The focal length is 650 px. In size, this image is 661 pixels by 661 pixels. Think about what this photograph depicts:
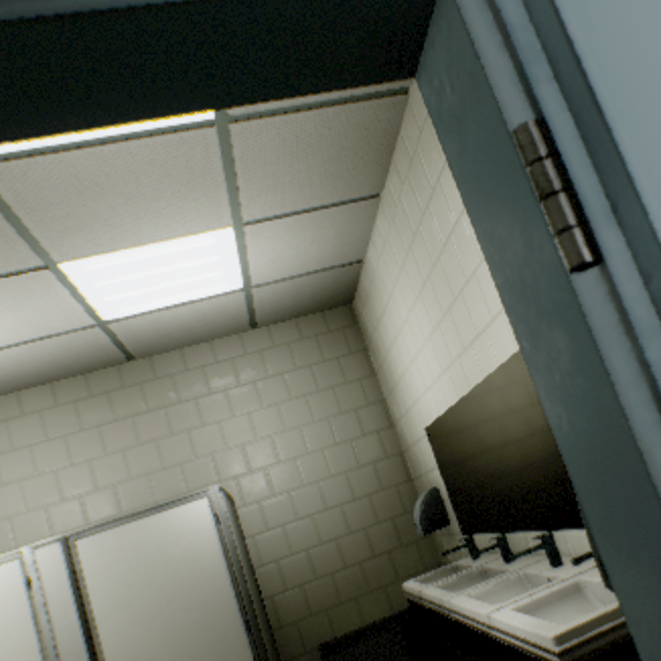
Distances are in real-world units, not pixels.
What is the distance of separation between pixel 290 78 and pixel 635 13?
46 cm

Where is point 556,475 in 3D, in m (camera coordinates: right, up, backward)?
(0.99, -0.64, -2.67)

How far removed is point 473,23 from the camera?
81cm

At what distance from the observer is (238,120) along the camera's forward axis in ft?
10.2

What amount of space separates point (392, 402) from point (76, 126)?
475cm

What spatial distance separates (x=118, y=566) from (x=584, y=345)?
4025 mm

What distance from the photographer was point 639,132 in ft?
2.16

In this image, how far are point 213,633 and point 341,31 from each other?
394 cm

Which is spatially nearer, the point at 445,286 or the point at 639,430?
the point at 639,430

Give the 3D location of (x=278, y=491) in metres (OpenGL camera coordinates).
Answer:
(-0.39, -1.36, -5.48)

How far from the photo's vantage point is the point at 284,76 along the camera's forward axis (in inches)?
37.1

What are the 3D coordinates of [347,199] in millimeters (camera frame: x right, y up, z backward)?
(140, 790, -4074)

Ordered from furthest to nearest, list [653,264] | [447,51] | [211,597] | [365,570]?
[365,570] → [211,597] → [447,51] → [653,264]

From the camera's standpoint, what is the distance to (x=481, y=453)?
3576mm

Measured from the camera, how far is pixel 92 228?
11.9ft

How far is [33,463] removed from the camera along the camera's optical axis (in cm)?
547

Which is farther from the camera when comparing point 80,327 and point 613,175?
point 80,327

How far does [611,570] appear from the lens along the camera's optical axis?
0.79 meters

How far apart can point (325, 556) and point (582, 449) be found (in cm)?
488

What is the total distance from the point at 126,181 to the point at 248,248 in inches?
44.3

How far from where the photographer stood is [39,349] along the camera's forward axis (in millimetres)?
4931

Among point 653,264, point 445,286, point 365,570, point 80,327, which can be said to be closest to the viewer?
point 653,264

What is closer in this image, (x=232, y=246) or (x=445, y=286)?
(x=445, y=286)
